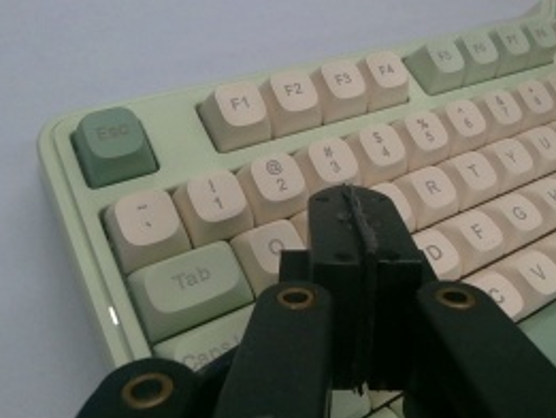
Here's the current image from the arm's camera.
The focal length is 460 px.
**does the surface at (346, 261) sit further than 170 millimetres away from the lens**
No

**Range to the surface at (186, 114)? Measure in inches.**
Maybe 5.7 inches.

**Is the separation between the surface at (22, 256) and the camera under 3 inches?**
No

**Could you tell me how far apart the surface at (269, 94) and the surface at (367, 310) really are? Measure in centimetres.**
About 9.1 centimetres apart.

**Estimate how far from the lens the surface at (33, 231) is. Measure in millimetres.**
It's 149 millimetres away.

